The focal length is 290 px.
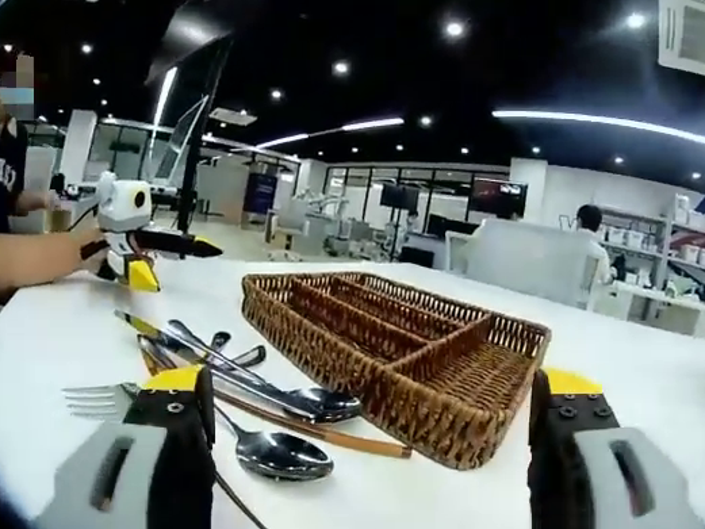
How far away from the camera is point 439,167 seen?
4967 millimetres

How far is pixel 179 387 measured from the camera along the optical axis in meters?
0.087

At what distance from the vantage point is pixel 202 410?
0.085 m

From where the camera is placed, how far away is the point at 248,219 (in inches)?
195.44

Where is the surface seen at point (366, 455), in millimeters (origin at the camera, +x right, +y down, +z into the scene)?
(7, 131, 165)

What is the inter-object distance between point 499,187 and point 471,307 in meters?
2.772

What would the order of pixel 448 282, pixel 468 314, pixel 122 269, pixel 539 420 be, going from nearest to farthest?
1. pixel 539 420
2. pixel 122 269
3. pixel 468 314
4. pixel 448 282

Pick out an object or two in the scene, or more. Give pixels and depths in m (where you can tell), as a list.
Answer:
- wicker tray (394,342): 0.287 m
- fork (103,399)
- table (394,525)
- cutlery (283,455): 0.136 m

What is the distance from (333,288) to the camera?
0.474m

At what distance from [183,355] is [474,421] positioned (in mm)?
231

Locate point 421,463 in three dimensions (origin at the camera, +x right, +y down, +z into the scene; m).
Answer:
(0.045, 0.139, 0.159)

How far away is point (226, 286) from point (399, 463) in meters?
0.415

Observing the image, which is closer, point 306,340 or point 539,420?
point 539,420

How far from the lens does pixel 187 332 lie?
23.8cm

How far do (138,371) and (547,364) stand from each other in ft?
1.598

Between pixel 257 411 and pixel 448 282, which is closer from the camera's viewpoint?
pixel 257 411

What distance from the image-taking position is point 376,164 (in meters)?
5.169

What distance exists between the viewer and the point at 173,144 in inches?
25.83
